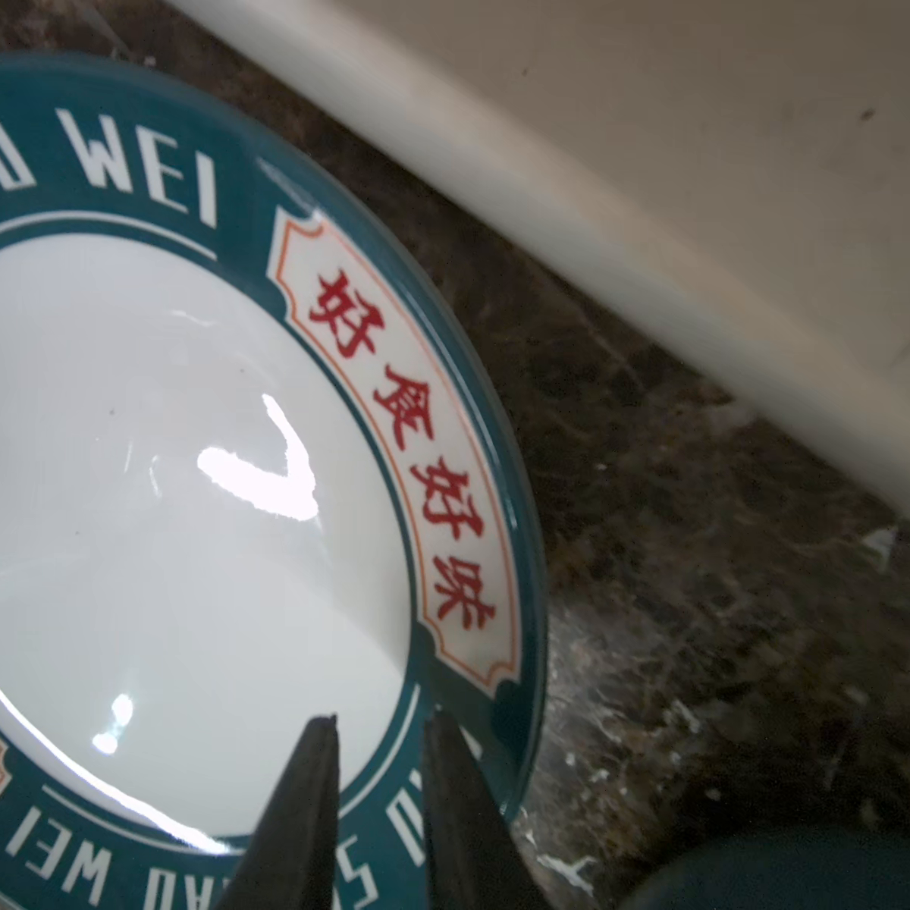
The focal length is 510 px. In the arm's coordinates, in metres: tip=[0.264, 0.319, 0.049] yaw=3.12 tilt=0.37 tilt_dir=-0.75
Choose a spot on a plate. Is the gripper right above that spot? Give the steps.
Plate: pixel (141, 484)
Spot straight below the gripper: (398, 678)
Gap right in the picture ~ -0.063 m
Gap up in the picture ~ 0.036 m
Picture right, in the arm's axes = (cos(yaw), sin(yaw)) = (cos(3.12), sin(3.12)) = (-1.000, 0.022)
Picture up, in the arm's axes = (-sin(yaw), cos(yaw)) = (-0.022, -1.000)
Move = gap right * picture right + gap up * picture up = -0.063 * (-1.000, 0.022) + 0.036 * (-0.022, -1.000) = (0.062, -0.037) m
Goal = tip + move = (0.264, 0.319) + (0.062, -0.037) = (0.326, 0.282) m
Distance to move = sqrt(0.062**2 + (-0.037)**2) = 0.072 m
Lined up (within 0.02 m)? 0.072 >= 0.02, so no
